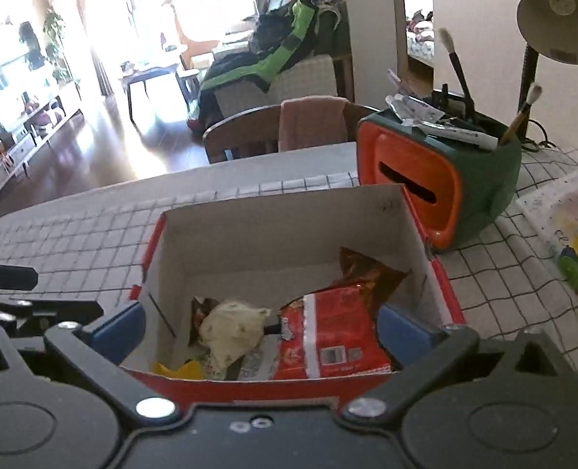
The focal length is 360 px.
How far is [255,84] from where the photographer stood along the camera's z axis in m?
1.75

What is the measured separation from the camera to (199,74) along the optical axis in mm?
3823

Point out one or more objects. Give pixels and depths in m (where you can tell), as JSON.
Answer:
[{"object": "grey desk lamp", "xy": [569, 14]}, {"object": "pale crumpled packet", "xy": [233, 327], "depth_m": 0.333}, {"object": "red carton", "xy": [280, 231], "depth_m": 0.418}, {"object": "brown-orange packet", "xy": [367, 274], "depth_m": 0.351}, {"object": "red snack packet", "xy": [328, 342], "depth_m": 0.287}, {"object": "yellow wrapper", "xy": [180, 371], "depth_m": 0.300}]

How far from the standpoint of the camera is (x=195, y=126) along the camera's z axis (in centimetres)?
270.5

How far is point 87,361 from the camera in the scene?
64mm

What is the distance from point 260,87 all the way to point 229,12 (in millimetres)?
3170

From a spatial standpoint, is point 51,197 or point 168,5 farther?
point 168,5

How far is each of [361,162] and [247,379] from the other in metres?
0.32

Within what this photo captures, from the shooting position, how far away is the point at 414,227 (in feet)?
1.12

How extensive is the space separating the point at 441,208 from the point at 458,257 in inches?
3.22

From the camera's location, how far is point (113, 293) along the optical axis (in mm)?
459

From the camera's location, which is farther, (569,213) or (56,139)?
(56,139)

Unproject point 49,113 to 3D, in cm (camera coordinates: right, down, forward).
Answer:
(-259.3, -131.0, 312.1)

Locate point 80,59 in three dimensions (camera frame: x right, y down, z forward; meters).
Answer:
(-2.701, -2.284, 3.705)

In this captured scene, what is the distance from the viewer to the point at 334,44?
6.212ft

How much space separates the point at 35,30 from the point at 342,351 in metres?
4.85

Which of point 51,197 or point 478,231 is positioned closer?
point 478,231

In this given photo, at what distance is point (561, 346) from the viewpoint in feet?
0.98
